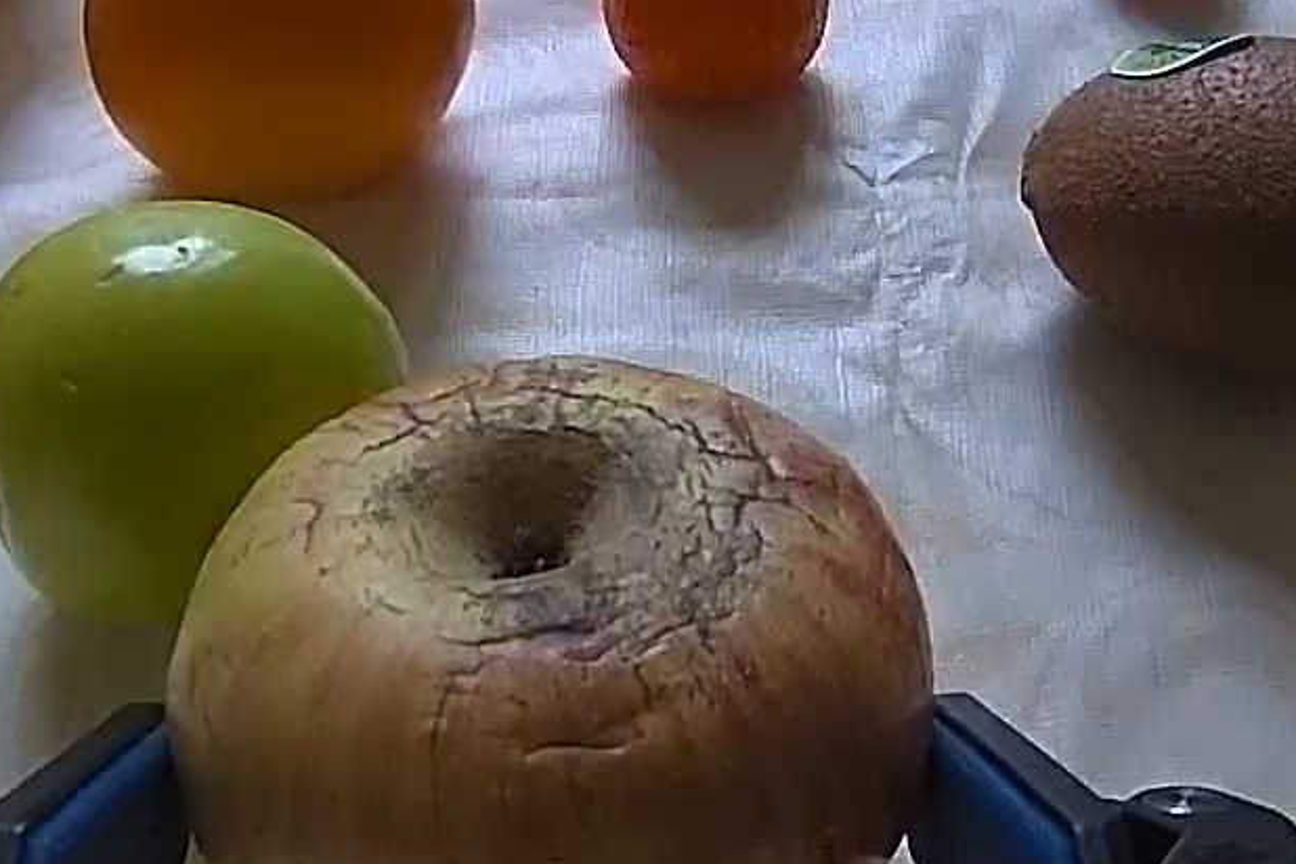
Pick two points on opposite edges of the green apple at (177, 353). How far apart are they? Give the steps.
Physical size ≈ 4.9 cm
Endpoints: (2, 539), (296, 228)
Size in the image = √((296 - 2)² + (539 - 228)²) = 428 px
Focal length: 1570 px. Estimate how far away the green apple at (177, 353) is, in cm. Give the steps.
Depth = focal length × physical size / size in the image = 1570 × 4.9 / 428 = 18.0 cm
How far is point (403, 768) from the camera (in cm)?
11.5
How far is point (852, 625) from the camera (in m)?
0.123
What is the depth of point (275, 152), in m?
0.219
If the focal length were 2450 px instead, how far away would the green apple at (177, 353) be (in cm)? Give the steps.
Depth = focal length × physical size / size in the image = 2450 × 4.9 / 428 = 28.0 cm
